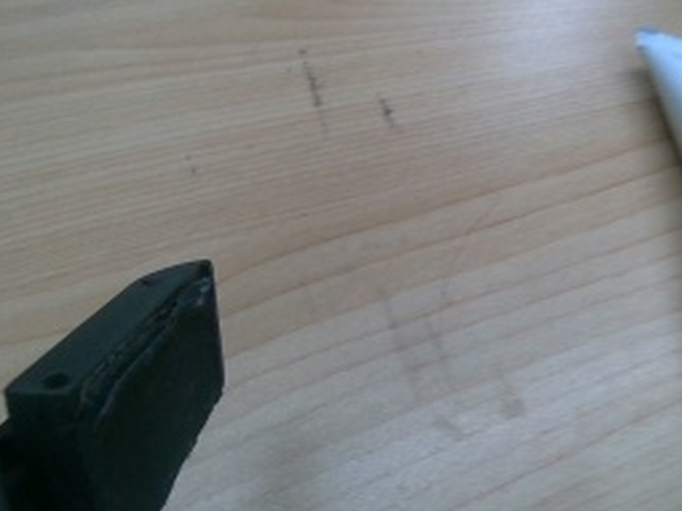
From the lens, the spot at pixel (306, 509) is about 0.128 m away.
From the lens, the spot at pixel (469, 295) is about 0.153 m away.
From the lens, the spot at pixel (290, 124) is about 0.191 m away.
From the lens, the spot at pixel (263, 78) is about 0.203 m away.
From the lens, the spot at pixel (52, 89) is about 0.206 m away.
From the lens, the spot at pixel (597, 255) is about 0.157 m away.
